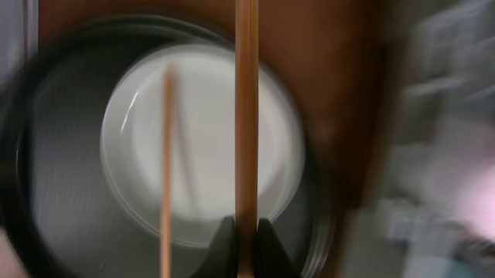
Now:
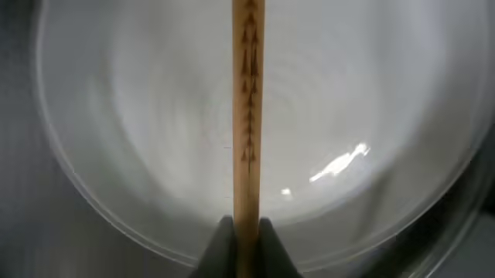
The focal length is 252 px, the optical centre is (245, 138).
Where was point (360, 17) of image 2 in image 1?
[227, 102]
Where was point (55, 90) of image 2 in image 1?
[107, 140]
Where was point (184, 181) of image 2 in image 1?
[160, 186]
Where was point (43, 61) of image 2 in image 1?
[105, 129]
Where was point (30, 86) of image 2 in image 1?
[98, 140]
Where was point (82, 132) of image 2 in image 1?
[115, 159]
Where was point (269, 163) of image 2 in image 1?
[201, 174]
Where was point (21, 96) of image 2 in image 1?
[94, 144]
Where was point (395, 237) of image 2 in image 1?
[287, 225]
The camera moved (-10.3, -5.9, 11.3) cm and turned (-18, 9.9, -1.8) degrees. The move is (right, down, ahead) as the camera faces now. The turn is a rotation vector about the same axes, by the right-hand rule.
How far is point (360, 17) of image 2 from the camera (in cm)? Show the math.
In image 1: (227, 102)
Lens distortion: small
Corrected for the turn = (227, 102) rotated by (18, -9.9, 1.8) degrees = (180, 10)
Parallax in x = 180 - 360 = -180 px
Pixels from centre = 180 - 245 = -65 px
Depth = (focal length · move right - pixels from centre · move ahead) / parallax = (252 · (-10.3) - (-65) · 11.3) / (-180) = (-2595.6 - (-734.5)) / (-180) = -1861.1 / (-180) = 10.3 cm
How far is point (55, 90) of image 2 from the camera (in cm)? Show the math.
In image 1: (107, 140)
Lens distortion: small
Corrected for the turn = (107, 140) rotated by (18, -9.9, 1.8) degrees = (35, 47)
Parallax in y = 47 - 90 = -43 px
Pixels from centre = 47 - 138 = -91 px
Depth = (focal length · move down - pixels from centre · move ahead) / parallax = (252 · (-5.9) - (-91) · 11.3) / (-43) = (-1486.8 - (-1028.3)) / (-43) = -458.5 / (-43) = 10.7 cm
